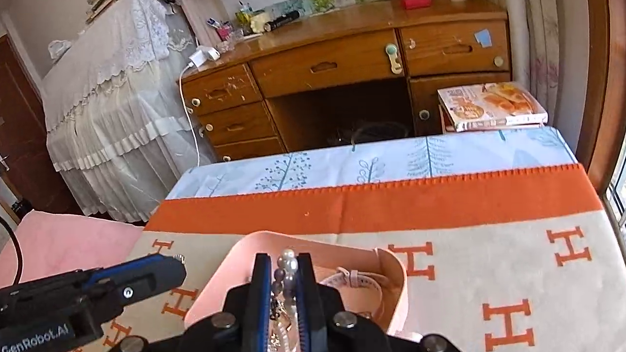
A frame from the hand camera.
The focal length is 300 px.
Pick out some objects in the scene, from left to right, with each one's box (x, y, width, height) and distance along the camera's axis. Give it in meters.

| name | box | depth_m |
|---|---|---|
| white power adapter | [189, 45, 31, 22] | 1.087 |
| book | [438, 82, 110, 50] | 0.515 |

